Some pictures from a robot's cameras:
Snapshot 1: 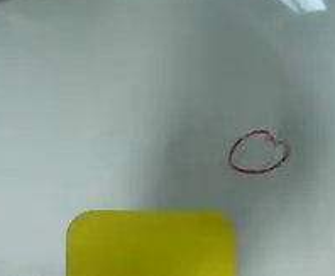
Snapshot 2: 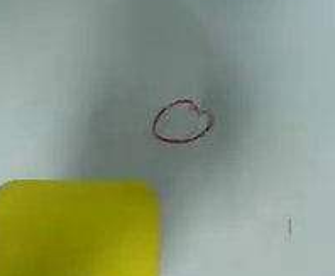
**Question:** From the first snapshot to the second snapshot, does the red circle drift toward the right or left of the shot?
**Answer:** left

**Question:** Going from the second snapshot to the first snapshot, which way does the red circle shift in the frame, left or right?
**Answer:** right

